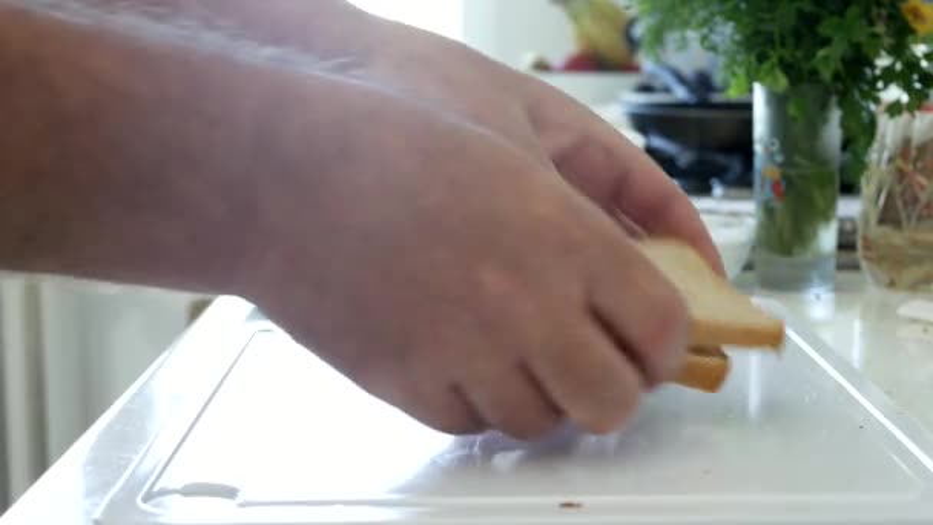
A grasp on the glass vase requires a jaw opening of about 0.06 meters.
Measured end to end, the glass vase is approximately 0.14 meters.
